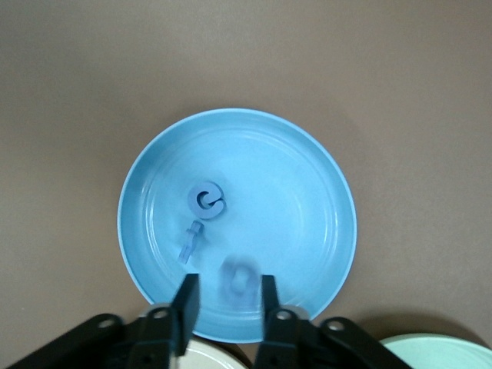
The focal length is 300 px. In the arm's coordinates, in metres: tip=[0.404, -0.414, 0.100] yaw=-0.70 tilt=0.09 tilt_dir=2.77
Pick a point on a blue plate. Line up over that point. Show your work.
Blue plate: pixel (307, 193)
Where the gripper would land: (246, 244)
Error right in the image ~ 0.053 m
Error up in the image ~ 0.046 m
Image right, in the arm's axes = (cos(yaw), sin(yaw)) = (cos(-0.70), sin(-0.70)) = (0.765, -0.644)
Image up, in the arm's axes = (-sin(yaw), cos(yaw)) = (0.644, 0.765)
Move = error right * image right + error up * image up = 0.053 * (0.765, -0.644) + 0.046 * (0.644, 0.765) = (0.070, 0.001) m
New position = tip + move = (0.404, -0.414) + (0.070, 0.001) = (0.474, -0.413) m
Length of the move = sqrt(0.070**2 + 0.001**2) = 0.070 m
Lined up before moving (within 0.02 m)? 0.070 >= 0.02, so no
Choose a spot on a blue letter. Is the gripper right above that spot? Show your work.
Blue letter: pixel (240, 280)
Where the gripper would land: (246, 244)
Error right in the image ~ -0.006 m
Error up in the image ~ -0.034 m
Image right, in the arm's axes = (cos(yaw), sin(yaw)) = (cos(-0.70), sin(-0.70)) = (0.765, -0.644)
Image up, in the arm's axes = (-sin(yaw), cos(yaw)) = (0.644, 0.765)
Move = error right * image right + error up * image up = -0.006 * (0.765, -0.644) + (-0.034) * (0.644, 0.765) = (-0.026, -0.022) m
New position = tip + move = (0.404, -0.414) + (-0.026, -0.022) = (0.378, -0.436) m
Length of the move = sqrt((-0.026)**2 + (-0.022)**2) = 0.034 m
Lined up (within 0.02 m)? 0.034 >= 0.02, so no
